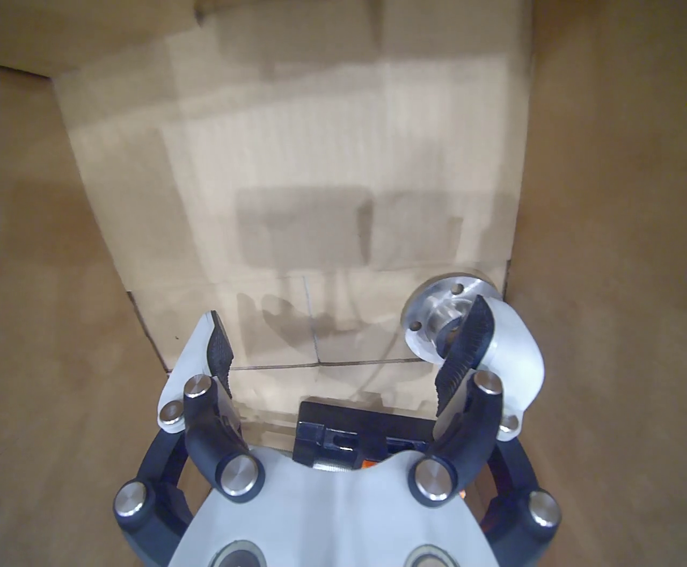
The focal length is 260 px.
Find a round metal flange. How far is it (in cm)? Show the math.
Position in the image: (444, 300)
Edges: (410, 347), (474, 276)
Apparent span = √((474 − 410)² + (347 − 276)²) = 96 px
Actual span ≈ 5.6 cm
Depth = focal length × actual span ÷ apparent span = 260 × 5.6 ÷ 96 = 15.2 cm
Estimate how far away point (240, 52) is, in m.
0.10
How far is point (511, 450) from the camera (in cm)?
7.2
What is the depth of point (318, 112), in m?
0.11
